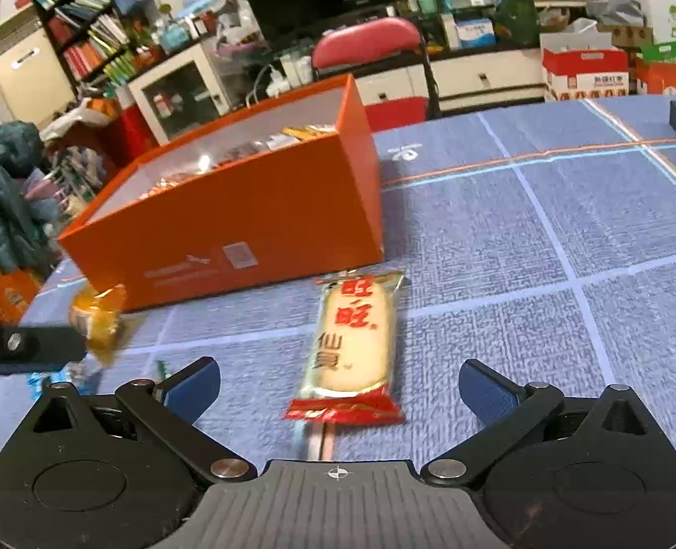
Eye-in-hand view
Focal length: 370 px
the orange box at [235, 225] distance from lens - 25.4 cm
the yellow-orange packet at [99, 318] distance from lens - 28.8 cm
pixel [545, 302] distance from lens - 19.6 cm
pixel [55, 334] distance from lens - 13.1 cm
pixel [500, 97] distance from lens - 127.6 cm
pixel [627, 121] distance from lens - 31.0 cm
farther from lens, pixel [89, 20] or pixel [231, 292] - pixel [89, 20]
pixel [382, 313] depth value - 20.5 cm
